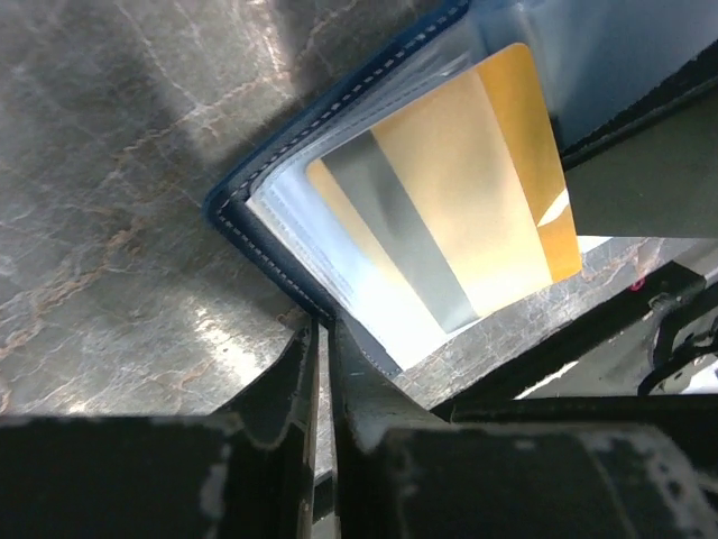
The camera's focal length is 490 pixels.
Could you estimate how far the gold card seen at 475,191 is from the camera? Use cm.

12.7 cm

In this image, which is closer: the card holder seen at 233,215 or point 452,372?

the card holder seen at 233,215

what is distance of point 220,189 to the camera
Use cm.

11.3 cm

